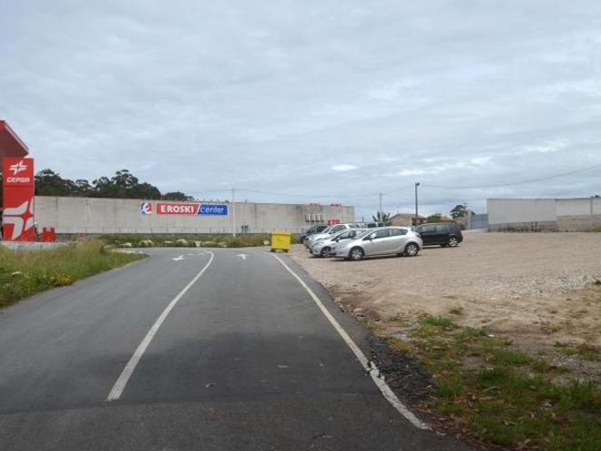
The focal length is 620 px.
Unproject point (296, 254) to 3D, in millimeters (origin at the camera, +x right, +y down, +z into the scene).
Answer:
(-256, 1831, 38972)

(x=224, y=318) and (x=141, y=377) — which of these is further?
(x=224, y=318)

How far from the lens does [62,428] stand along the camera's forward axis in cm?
546

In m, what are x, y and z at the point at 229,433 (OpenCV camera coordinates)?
(-0.61, 1.78, 5.31)

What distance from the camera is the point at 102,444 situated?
5074 mm

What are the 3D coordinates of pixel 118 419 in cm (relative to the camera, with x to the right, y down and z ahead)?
(-166, 177, 568)

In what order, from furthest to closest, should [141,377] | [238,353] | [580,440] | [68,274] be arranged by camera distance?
[68,274] → [238,353] → [141,377] → [580,440]

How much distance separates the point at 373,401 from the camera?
6.28 m

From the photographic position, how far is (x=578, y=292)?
43.6ft

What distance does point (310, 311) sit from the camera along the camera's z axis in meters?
12.6

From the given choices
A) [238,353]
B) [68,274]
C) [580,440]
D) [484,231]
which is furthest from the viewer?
[484,231]

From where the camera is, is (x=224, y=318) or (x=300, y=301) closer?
(x=224, y=318)

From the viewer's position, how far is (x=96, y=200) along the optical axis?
235ft

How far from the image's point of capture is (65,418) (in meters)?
5.73

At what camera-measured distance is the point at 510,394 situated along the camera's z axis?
6344 mm

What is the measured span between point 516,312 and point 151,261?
2387cm

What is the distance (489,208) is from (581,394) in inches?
2931

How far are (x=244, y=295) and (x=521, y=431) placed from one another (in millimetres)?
10468

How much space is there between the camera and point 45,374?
740 centimetres

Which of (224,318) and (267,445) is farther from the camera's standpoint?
(224,318)

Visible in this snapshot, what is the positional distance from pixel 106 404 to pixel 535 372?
4.76m

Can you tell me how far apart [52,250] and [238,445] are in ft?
75.0

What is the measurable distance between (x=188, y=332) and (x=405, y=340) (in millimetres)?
3508
